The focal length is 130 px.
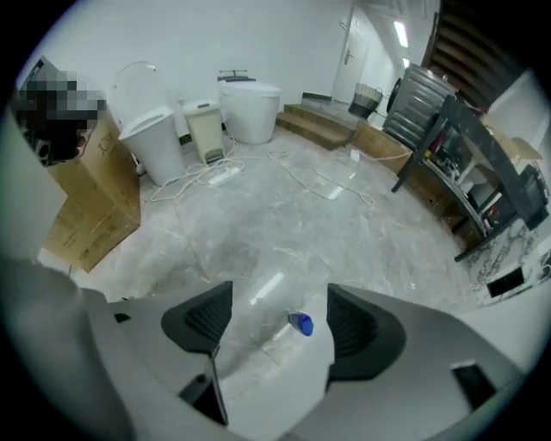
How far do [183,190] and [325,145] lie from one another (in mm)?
1216

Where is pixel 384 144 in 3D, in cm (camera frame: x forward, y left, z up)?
(101.0, -110.4, 79.0)

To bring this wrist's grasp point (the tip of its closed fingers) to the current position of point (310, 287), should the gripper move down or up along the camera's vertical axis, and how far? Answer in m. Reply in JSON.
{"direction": "down", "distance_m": 0.204}

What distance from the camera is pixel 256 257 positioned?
1.676 ft

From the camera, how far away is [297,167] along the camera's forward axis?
87.4 centimetres

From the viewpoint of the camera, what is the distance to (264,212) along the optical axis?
636 mm

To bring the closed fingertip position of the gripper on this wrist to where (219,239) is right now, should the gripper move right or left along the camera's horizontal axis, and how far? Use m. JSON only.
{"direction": "left", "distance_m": 0.252}

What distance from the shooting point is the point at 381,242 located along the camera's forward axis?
1.938 ft

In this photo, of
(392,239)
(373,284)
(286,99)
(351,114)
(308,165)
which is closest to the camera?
(373,284)

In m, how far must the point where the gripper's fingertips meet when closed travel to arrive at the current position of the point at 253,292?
0.399

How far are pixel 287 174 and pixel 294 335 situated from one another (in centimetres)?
83.3

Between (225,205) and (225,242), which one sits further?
(225,205)

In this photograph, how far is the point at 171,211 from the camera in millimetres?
592

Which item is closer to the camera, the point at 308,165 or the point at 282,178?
the point at 282,178

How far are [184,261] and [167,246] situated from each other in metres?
0.130

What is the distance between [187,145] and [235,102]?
2.106 feet

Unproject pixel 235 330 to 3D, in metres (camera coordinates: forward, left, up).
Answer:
(0.356, 0.146, -0.378)

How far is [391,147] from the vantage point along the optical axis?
3.188 ft

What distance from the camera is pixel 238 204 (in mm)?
650

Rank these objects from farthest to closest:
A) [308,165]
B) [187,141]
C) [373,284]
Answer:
[187,141] > [308,165] > [373,284]

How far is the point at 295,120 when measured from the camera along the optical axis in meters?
1.279

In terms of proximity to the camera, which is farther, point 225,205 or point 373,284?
point 225,205

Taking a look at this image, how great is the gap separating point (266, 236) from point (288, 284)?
0.727 ft

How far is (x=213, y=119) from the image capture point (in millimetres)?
604

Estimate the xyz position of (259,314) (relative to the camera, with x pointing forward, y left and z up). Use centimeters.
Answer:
(39.4, 6.5, -33.1)

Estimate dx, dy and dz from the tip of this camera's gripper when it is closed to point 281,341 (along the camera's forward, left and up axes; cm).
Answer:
(24.1, -1.7, -36.0)

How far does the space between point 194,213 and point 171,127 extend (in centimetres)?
53.8
